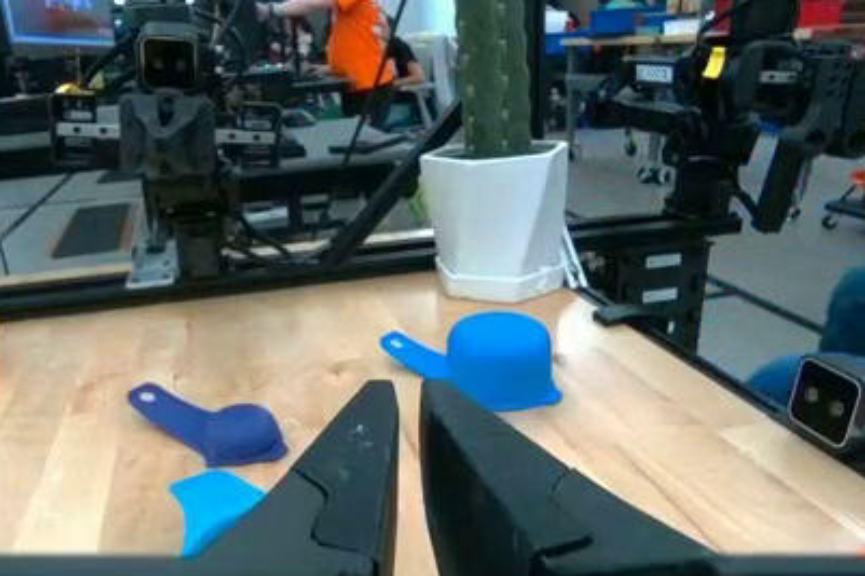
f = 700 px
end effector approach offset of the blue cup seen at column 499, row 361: 33.3 cm
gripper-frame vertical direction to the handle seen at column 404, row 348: down
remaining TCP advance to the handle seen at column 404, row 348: 41.5 cm
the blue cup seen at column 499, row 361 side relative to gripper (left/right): right
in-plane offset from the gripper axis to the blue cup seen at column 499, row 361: 9.3 cm right / 14.2 cm down
